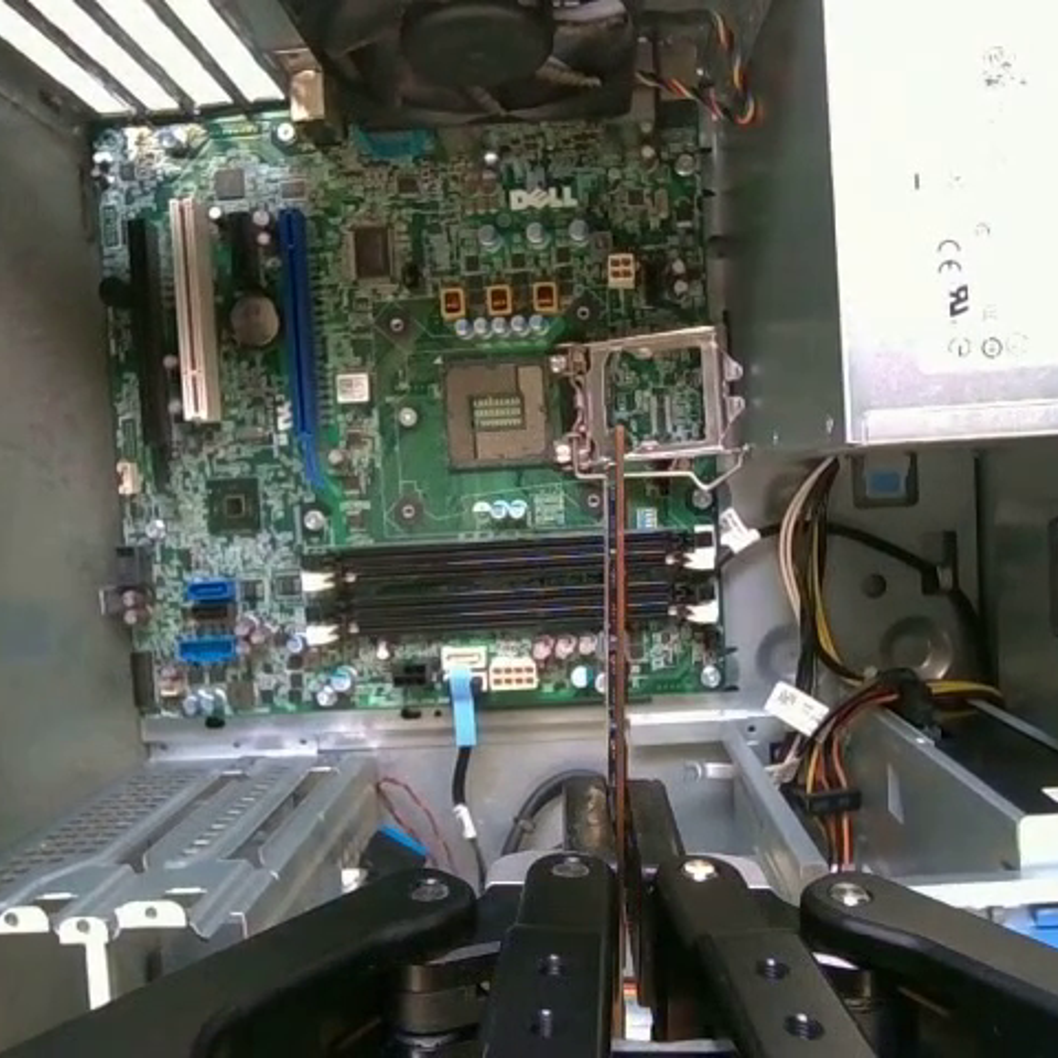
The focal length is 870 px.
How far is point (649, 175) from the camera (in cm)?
34.3
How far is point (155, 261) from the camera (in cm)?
34.7
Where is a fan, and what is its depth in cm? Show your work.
Position in the image: (408, 65)
Edges: (322, 63), (633, 63)
Size in the image = 633 - 322 = 311 px
True size ~ 9.1 cm
Depth = focal length * true size / size in the image = 870 * 9.1 / 311 = 25.5 cm
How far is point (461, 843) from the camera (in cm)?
36.7
